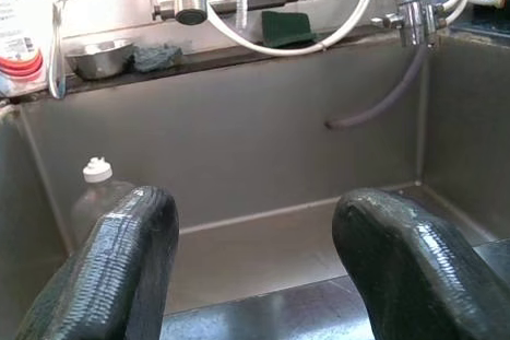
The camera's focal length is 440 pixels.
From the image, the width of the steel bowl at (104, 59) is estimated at 7cm.
